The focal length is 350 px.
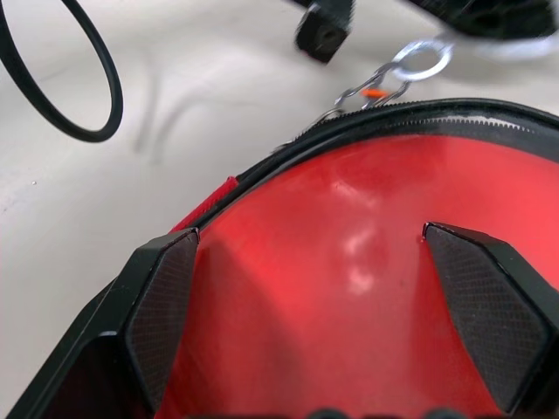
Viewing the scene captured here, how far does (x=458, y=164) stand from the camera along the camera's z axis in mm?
116

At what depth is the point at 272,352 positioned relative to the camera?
9.0 centimetres

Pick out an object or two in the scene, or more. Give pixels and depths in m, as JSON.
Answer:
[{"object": "paddle", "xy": [349, 289], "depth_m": 0.099}]

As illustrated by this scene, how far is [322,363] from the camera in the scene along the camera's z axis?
8.8 centimetres

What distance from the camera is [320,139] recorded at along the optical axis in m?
0.119

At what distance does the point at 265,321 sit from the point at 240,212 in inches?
1.36

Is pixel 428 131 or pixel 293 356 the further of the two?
pixel 428 131

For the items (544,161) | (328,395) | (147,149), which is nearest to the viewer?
(328,395)

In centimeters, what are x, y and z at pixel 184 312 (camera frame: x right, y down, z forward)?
(-2.3, 2.7, 8.9)

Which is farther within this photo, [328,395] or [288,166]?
[288,166]

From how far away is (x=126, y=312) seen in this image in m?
0.061

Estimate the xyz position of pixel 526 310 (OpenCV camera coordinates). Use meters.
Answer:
(0.046, 0.018, 0.062)

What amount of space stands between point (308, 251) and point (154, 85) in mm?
133

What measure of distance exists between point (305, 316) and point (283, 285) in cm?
1.1

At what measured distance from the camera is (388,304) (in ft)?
0.317

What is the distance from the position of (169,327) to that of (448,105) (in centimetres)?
11.7

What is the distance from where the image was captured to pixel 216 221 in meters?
0.109

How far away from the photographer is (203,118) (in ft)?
0.537
